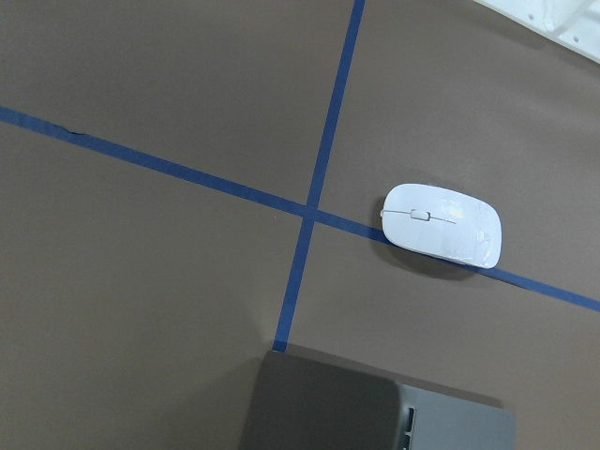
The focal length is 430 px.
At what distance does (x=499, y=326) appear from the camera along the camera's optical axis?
1.237 ft

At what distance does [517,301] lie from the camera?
1.271 ft

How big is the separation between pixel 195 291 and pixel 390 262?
158 mm

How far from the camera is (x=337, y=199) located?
357mm

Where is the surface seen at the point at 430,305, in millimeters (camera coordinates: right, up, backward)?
(109, -65, -362)

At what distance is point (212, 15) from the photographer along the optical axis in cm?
35.8

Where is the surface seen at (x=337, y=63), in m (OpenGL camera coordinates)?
(0.033, 0.144, -0.383)

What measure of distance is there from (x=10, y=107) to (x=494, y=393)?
0.431m

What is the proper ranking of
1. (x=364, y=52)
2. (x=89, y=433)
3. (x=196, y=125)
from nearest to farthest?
1. (x=89, y=433)
2. (x=196, y=125)
3. (x=364, y=52)

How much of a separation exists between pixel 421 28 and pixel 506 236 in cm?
21.3

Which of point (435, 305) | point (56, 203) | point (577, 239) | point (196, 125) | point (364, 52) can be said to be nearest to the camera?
point (56, 203)

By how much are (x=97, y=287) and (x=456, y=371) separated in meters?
0.283

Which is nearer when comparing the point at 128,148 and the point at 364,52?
the point at 128,148

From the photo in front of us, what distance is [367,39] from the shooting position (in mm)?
397

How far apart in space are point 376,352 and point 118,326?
7.49 inches

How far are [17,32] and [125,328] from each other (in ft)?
0.739

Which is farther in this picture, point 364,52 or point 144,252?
point 364,52

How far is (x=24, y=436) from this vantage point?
0.263m

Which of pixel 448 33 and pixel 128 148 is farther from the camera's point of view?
pixel 448 33

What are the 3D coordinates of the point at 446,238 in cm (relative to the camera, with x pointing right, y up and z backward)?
(11.7, -0.9, -34.8)

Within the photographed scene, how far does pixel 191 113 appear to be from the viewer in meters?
0.335

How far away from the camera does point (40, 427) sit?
0.876 ft

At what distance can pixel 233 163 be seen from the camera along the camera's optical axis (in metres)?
0.337
